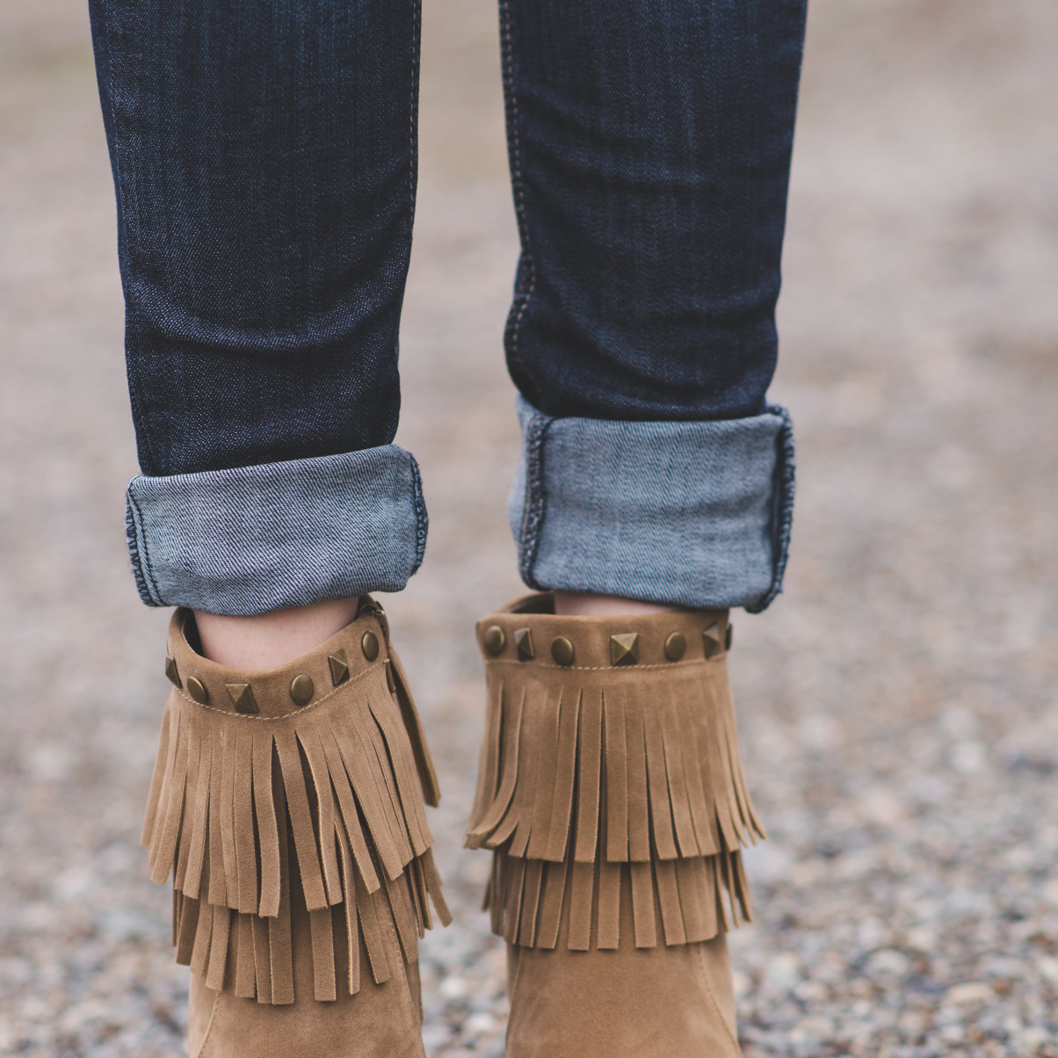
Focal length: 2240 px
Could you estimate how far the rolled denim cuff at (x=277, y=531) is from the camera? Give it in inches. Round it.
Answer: Roughly 33 in.
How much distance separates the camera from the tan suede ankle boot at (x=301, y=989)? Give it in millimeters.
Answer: The camera is 874 mm from the tan suede ankle boot at (x=301, y=989).
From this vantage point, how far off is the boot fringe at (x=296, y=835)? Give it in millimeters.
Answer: Somewhere near 856 mm.
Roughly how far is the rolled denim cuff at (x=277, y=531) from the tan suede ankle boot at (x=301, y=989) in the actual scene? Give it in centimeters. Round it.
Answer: The distance is about 18 cm.
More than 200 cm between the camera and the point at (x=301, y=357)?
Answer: nope
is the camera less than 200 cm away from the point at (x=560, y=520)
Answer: yep
